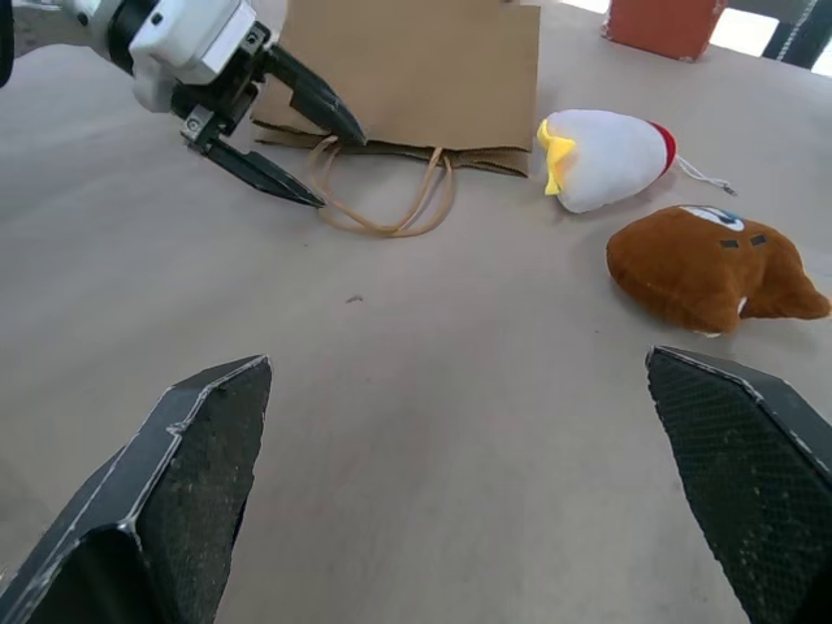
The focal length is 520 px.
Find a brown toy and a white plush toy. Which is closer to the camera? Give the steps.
Brown toy: at (703, 267), depth ≈ 24.6 cm
White plush toy: at (605, 156), depth ≈ 31.8 cm
Comparison: 24.6 < 31.8
Closer to the camera: brown toy
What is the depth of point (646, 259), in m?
0.260
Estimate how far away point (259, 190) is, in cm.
31.5
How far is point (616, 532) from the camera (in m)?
0.189
